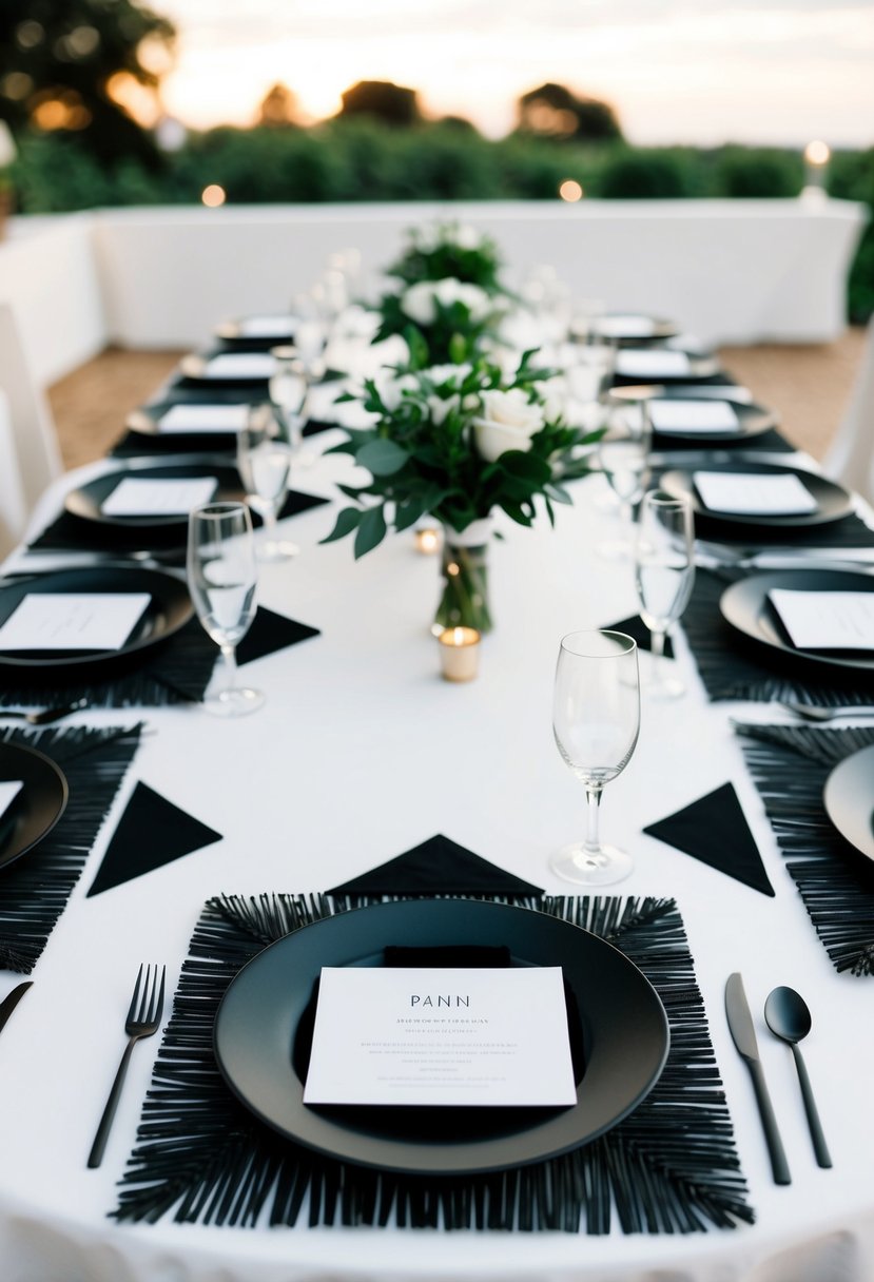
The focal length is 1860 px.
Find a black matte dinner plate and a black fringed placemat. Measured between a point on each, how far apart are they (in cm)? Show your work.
Black matte dinner plate: pixel (441, 1131), depth ≈ 110.5 cm
Black fringed placemat: pixel (316, 1187), depth ≈ 107.6 cm
Gap in the image plane ≈ 7.6 cm
Depth gap = 110.5 - 107.6 = 2.9 cm
Straight-line distance = √(gap in the image plane² + depth gap²) = √(7.6² + 2.9²) = 8.1 cm
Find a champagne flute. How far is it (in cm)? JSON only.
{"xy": [596, 740], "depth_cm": 130.5}
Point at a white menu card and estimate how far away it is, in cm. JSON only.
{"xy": [440, 1038], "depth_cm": 117.3}
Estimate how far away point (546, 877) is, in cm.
137.0
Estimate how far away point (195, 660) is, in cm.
174.6
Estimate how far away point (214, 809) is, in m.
1.483
